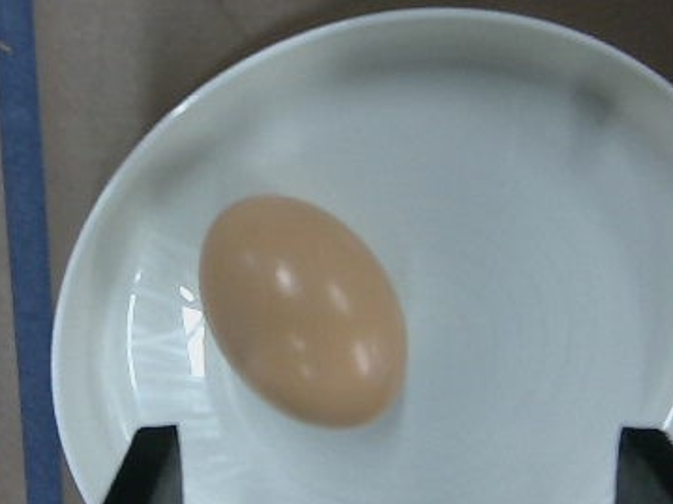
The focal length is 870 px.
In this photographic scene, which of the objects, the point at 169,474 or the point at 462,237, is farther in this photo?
the point at 462,237

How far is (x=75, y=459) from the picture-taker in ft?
0.73

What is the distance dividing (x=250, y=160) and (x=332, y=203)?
0.02m

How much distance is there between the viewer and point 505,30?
0.635 ft

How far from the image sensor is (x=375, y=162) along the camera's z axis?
20.9 cm

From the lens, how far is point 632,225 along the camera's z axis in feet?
0.73

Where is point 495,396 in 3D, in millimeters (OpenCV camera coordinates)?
(43, 39, 241)

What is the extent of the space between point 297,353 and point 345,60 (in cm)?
7.3

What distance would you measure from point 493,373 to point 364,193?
64mm

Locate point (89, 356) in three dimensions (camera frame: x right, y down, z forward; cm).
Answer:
(-6.2, 2.6, 21.8)

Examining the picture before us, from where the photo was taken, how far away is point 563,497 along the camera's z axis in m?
0.26

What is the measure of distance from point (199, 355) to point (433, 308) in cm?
6.2

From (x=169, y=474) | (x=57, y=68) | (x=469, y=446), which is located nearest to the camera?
(x=169, y=474)

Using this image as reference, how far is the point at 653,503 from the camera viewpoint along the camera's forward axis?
0.430 feet

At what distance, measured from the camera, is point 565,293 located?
23.0 cm

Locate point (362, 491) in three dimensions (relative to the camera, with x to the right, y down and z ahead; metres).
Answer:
(0.007, 0.067, 0.250)

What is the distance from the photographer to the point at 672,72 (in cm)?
21.2

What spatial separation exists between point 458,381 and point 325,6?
10.7cm

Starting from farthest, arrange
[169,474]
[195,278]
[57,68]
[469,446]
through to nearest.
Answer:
1. [469,446]
2. [195,278]
3. [57,68]
4. [169,474]

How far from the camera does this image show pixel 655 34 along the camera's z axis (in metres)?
0.21

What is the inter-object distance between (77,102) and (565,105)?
11.5 centimetres

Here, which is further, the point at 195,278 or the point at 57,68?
the point at 195,278

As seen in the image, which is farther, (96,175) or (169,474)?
(96,175)
